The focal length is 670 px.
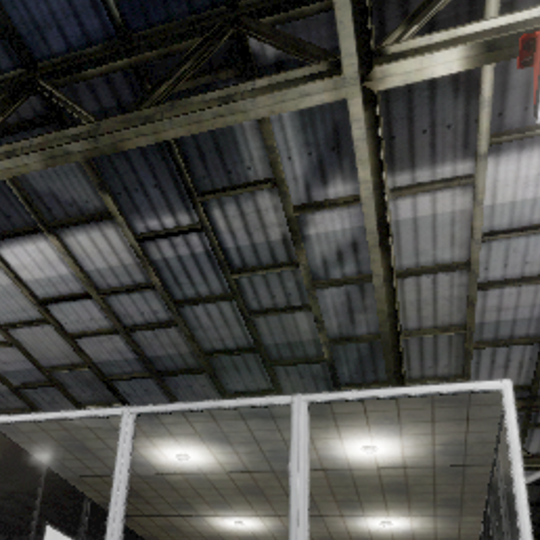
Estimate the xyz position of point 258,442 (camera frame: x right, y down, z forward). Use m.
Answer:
(-0.15, 2.15, 8.20)

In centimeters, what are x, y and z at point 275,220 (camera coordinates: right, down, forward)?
(0, -49, 816)

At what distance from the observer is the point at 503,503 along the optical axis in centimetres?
772

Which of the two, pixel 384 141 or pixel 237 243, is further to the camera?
pixel 237 243

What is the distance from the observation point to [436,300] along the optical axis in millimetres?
9391

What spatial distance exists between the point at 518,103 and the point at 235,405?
3818 millimetres

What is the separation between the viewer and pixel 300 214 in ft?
26.5

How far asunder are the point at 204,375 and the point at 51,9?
21.3ft

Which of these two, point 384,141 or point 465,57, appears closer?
point 465,57

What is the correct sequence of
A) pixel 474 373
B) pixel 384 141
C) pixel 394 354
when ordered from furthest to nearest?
pixel 474 373 > pixel 394 354 > pixel 384 141

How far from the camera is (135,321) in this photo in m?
9.82

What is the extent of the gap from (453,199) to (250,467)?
404cm

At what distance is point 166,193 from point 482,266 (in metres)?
3.89

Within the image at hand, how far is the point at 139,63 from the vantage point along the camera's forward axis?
6.28 m

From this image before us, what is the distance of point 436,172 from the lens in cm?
764

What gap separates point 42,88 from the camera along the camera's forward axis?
20.6 feet

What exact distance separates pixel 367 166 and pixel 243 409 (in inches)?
117

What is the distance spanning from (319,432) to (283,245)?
89.6 inches

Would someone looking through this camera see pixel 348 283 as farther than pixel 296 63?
Yes

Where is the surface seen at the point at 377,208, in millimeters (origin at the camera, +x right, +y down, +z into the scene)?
(852, -453, 6277)

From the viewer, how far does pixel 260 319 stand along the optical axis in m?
9.76

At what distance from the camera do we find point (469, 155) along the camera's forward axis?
7.48 m

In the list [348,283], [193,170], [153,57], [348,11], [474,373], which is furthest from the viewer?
[474,373]
